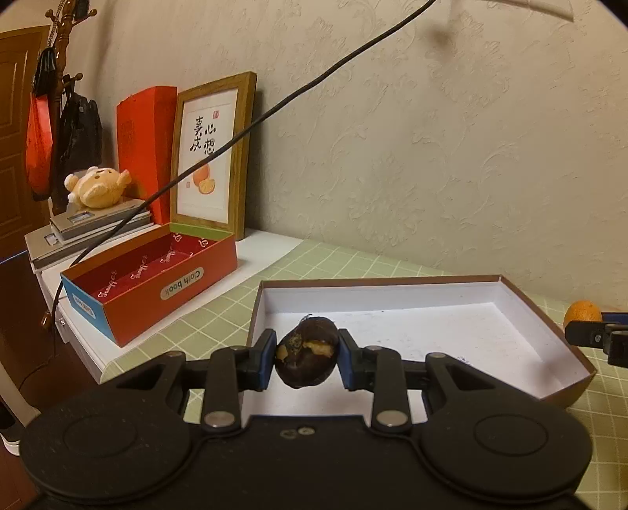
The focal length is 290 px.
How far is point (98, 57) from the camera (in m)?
0.811
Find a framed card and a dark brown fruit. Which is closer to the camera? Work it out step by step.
Framed card: pixel (212, 112), depth ≈ 54.8 cm
Dark brown fruit: pixel (306, 355), depth ≈ 12.3 cm
Comparison: 12.3 < 54.8
Answer: dark brown fruit
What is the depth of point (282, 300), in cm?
34.6
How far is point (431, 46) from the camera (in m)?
0.338
